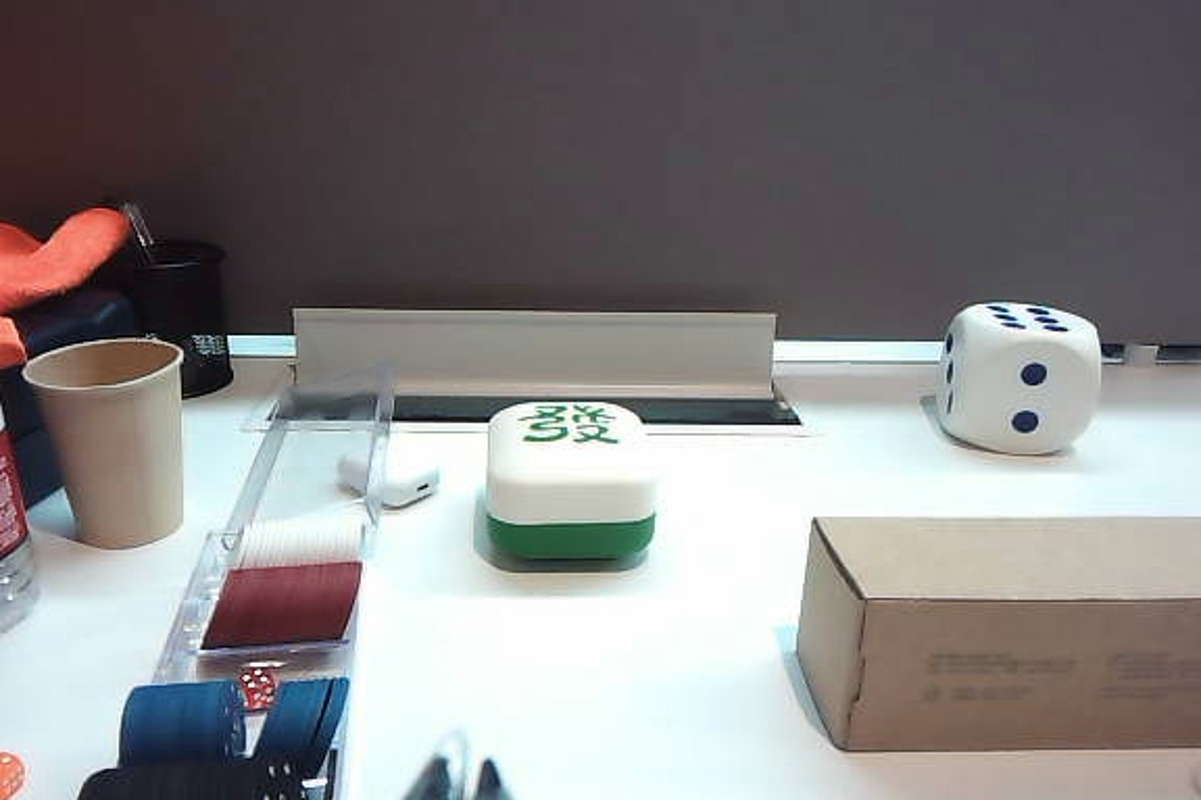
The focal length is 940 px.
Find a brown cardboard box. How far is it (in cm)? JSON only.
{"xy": [985, 634], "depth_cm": 34.5}
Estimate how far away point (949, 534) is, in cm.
38.3
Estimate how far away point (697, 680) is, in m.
0.40
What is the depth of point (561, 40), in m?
0.67
